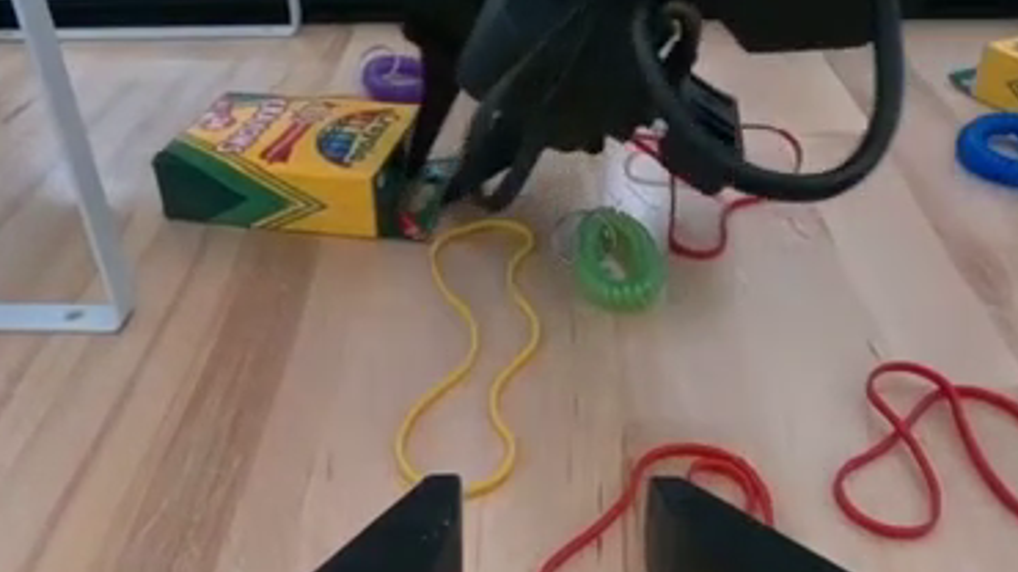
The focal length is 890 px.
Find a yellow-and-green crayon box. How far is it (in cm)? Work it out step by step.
Pixel: (284, 163)
Opposite edges: (155, 158), (399, 168)
Span in pixels = sqrt((399 - 155)**2 + (168 - 158)**2) = 244 px
Actual span ~ 10.2 cm
Depth = focal length * actual span / span in pixels = 890 * 10.2 / 244 = 37.2 cm
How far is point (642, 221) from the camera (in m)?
0.368
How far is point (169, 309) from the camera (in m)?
0.330
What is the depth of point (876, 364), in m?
0.295
